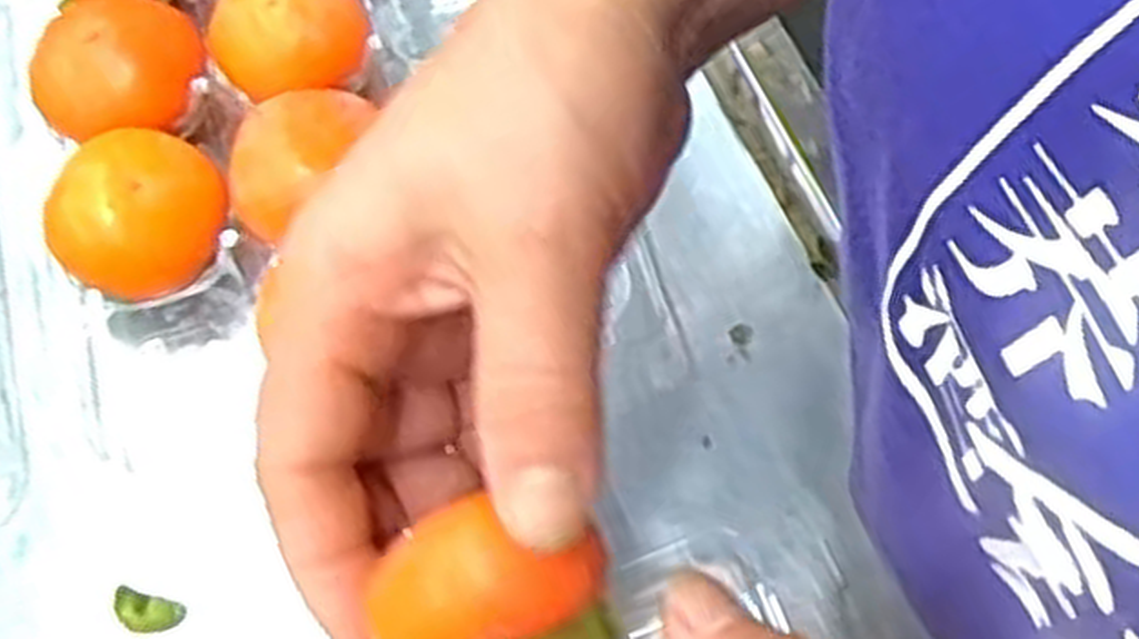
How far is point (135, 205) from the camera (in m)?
0.384
